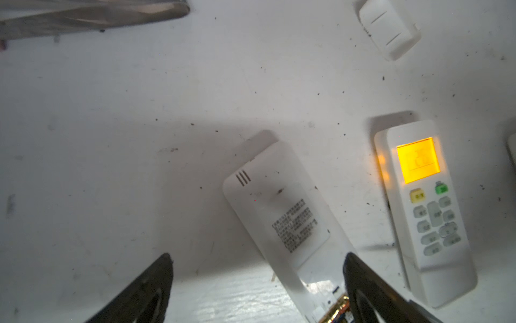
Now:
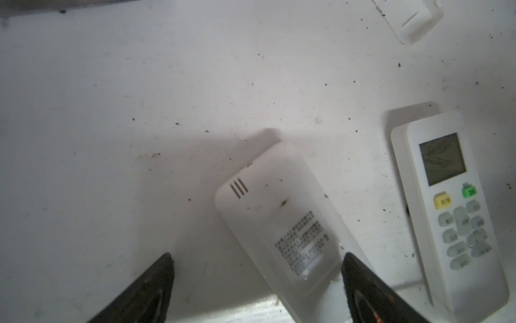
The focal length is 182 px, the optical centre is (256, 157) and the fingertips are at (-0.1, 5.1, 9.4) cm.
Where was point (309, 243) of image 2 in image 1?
[300, 226]
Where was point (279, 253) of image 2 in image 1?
[275, 233]
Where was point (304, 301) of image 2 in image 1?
[296, 275]
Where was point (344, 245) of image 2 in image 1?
[331, 230]
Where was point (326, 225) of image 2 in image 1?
[315, 211]
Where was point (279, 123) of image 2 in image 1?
[277, 125]
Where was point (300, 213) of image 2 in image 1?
[293, 200]
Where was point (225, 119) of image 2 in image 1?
[232, 121]
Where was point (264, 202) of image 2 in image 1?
[263, 189]
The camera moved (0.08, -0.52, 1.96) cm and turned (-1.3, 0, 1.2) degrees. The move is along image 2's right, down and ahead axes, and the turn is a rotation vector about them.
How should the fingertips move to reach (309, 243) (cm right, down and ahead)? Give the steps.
Same point in image 1: (300, 226)
Lens distortion: small
Without the rotation = (300, 226) rotated by (1.3, 0, -1.2) degrees = (301, 220)
Disparity in y = 220 - 243 = -23 px
Pixels from centre = 220 - 157 = 63 px
Depth = (focal length × move down - pixels from centre × move ahead) / disparity = (182 × (-0.52) - 63 × 1.96) / (-23) = (-94.64 - 123.48) / (-23) = -218.12 / (-23) = 9.5 cm
Right of the camera ≈ 2.7 cm
Down from the camera ≈ 4.2 cm
Offset = (right, down, depth) - fingertips = (2.7, 4.2, 9.5) - (-0.1, 5.1, 9.4) = (2.8, -0.9, 0.1) cm
Between the fingers? maybe
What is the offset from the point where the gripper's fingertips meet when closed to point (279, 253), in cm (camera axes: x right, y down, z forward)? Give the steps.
Same point in image 1: (275, 233)
Lens distortion: small
Without the rotation = (275, 233) rotated by (1.3, 0, -1.2) degrees = (276, 228)
Disparity in y = 228 - 253 = -25 px
Pixels from centre = 228 - 157 = 71 px
Depth = (focal length × move down - pixels from centre × move ahead) / disparity = (182 × (-0.52) - 71 × 1.96) / (-25) = (-94.64 - 139.16) / (-25) = -233.8 / (-25) = 9.4 cm
Right of the camera ≈ 1.2 cm
Down from the camera ≈ 4.6 cm
Offset = (right, down, depth) - fingertips = (1.2, 4.6, 9.4) - (-0.1, 5.1, 9.4) = (1.3, -0.5, 0.0) cm
Between the fingers? yes
